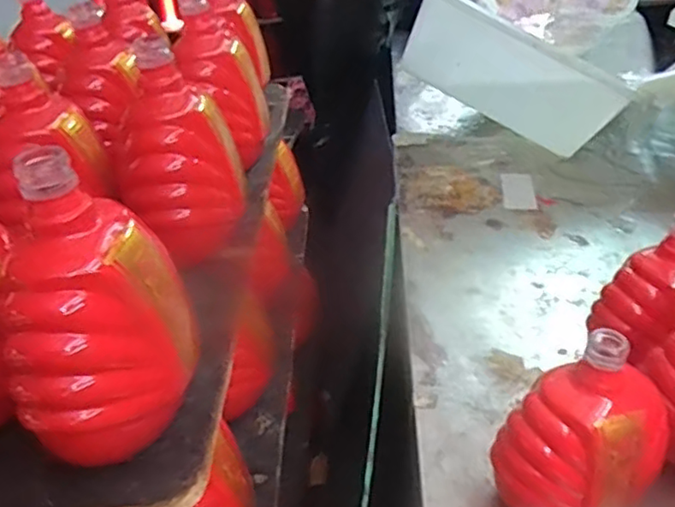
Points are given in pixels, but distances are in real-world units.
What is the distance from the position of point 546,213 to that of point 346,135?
667mm

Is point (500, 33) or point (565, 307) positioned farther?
point (500, 33)

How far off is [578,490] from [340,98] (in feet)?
3.67

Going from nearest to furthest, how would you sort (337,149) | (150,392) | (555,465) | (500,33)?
(150,392), (555,465), (500,33), (337,149)

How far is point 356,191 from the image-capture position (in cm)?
147.5

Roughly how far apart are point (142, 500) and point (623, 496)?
1.175 ft

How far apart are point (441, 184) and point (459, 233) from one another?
133 millimetres

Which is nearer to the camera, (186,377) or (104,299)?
(104,299)

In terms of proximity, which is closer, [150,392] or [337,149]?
[150,392]

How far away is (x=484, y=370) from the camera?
0.66 meters

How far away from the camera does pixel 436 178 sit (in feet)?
3.28

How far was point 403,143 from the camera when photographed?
3.634ft

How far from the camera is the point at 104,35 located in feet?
1.89

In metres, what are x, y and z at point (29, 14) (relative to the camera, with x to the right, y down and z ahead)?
(-0.333, -0.259, 0.664)

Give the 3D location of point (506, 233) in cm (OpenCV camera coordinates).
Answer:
(22.9, -2.7, 87.3)

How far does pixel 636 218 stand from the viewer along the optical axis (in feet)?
2.97

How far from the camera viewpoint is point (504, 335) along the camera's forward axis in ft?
2.33

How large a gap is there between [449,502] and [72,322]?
1.211ft

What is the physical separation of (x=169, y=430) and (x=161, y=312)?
76 millimetres

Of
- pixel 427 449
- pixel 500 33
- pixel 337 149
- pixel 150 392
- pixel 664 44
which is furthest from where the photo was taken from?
pixel 337 149

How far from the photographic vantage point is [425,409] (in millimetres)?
613

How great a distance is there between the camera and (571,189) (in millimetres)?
953

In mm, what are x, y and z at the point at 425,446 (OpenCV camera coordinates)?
(79, 173, 573)
